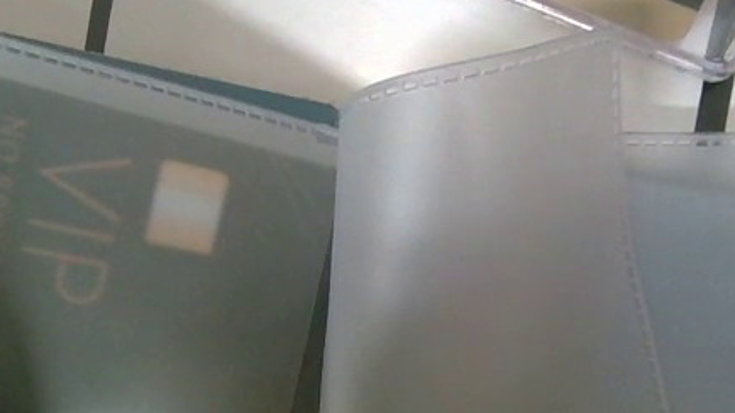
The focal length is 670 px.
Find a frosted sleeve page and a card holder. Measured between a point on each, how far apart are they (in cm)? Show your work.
Frosted sleeve page: pixel (491, 363), depth ≈ 8.5 cm
Card holder: pixel (710, 197), depth ≈ 8.6 cm
Offset across the image ≈ 3.5 cm
Depth offset = 8.6 - 8.5 = 0.1 cm
Total distance = √(offset across the image² + depth offset²) = √(3.5² + 0.1²) = 3.5 cm
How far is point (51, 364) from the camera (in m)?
0.10
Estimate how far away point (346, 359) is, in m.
0.09
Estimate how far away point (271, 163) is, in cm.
9.5
